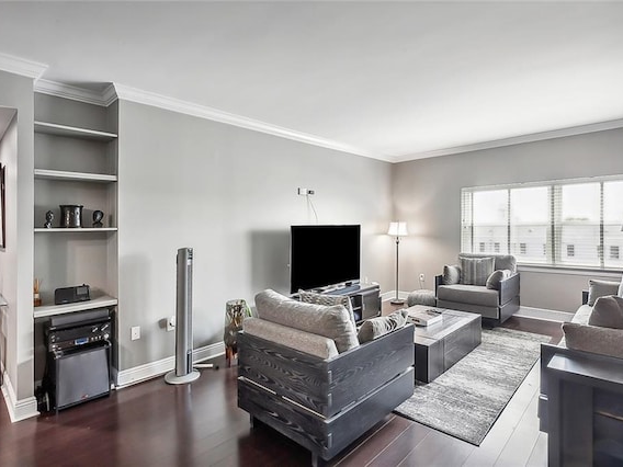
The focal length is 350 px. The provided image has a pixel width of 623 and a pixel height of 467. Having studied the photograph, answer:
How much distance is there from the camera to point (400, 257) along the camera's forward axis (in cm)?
657

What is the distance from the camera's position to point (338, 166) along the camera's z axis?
213 inches

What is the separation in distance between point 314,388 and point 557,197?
482cm

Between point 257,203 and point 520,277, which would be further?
point 520,277

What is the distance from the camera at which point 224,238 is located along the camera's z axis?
3.87 meters

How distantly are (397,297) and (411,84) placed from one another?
415 cm

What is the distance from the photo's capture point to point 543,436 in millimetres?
2310

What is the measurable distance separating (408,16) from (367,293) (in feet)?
11.3

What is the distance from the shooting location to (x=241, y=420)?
2.50 metres

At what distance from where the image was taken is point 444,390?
2927mm

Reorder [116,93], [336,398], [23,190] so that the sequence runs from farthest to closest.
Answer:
[116,93] > [23,190] > [336,398]

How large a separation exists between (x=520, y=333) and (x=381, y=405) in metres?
3.01

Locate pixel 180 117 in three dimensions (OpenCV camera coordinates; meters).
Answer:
(-1.32, -1.16, 3.49)

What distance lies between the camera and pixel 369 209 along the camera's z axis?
6.02m

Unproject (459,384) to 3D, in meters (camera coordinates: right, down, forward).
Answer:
(1.26, 1.30, 3.05)

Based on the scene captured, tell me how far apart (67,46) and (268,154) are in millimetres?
2332

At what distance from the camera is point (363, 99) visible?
3.50 metres

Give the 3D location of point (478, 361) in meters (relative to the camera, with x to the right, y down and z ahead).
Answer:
(1.67, 1.28, 3.56)

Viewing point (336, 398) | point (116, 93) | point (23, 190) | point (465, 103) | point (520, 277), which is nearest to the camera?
point (336, 398)

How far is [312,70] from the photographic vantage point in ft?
9.29

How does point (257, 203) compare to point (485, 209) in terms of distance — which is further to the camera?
point (485, 209)

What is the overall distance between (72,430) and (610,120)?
635 cm
